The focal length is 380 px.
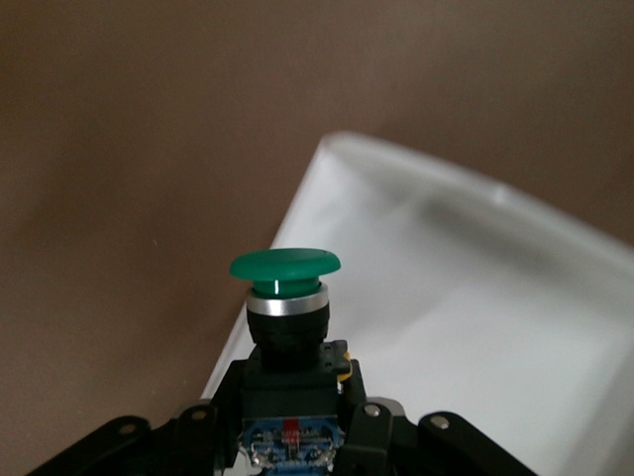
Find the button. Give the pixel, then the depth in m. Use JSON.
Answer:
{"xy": [285, 267], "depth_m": 0.127}

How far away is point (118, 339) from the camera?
0.288 metres

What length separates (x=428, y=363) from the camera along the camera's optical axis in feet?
0.928

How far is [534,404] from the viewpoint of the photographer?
10.93 inches

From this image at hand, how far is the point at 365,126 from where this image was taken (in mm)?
281

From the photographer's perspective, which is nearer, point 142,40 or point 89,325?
point 142,40

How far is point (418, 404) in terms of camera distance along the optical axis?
279 millimetres

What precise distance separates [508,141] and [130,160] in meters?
0.279

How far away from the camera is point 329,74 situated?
0.275 metres

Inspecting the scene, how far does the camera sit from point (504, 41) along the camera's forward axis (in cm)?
27.9

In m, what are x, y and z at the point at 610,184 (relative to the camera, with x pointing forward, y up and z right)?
(0.295, 0.042, 0.226)

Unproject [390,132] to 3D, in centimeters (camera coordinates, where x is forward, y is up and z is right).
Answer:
(28.2, 7.9, 5.3)

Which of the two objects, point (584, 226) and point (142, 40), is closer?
point (142, 40)

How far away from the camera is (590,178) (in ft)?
0.963

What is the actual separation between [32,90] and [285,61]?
0.585ft

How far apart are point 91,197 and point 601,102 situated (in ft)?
1.266

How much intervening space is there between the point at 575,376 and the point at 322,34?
30.7 centimetres
